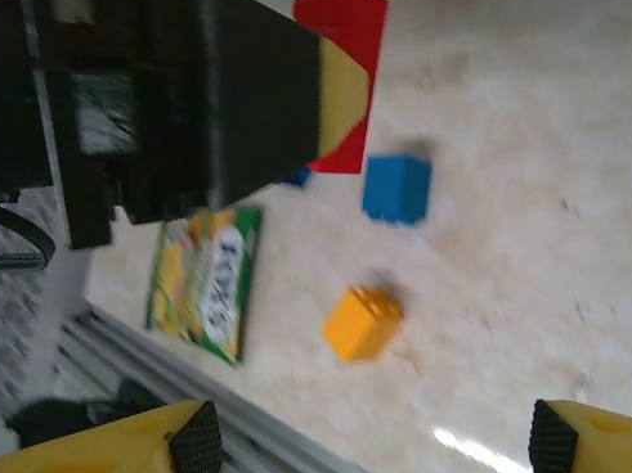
Sliding the studded blue brick near [397, 180] over to the yellow brick near [366, 318] would move it in the image in this vertical direction: down.
The sideways direction that takes the gripper away from the studded blue brick near [397, 180] is left.
